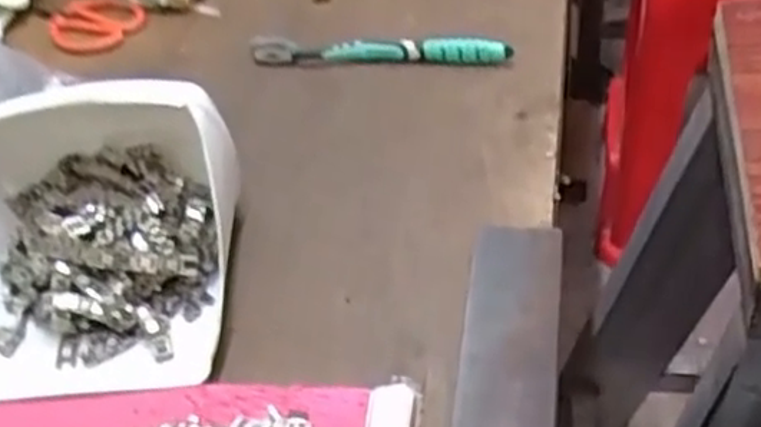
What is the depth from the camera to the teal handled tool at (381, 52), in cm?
67.0
